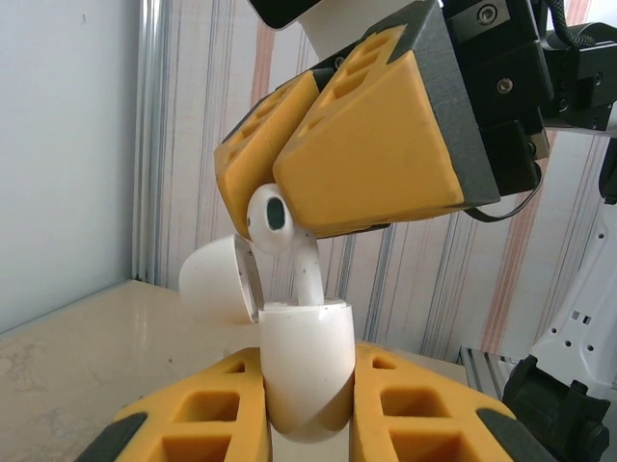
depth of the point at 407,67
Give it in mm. The point at 407,67 sits about 76 millimeters away.
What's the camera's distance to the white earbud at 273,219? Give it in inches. Depth: 3.1 inches.
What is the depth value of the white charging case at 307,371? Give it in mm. It's 70 millimeters away.
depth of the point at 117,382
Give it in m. Looks like 0.511 meters.
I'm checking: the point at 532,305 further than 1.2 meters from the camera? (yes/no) no
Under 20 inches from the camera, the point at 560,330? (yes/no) yes
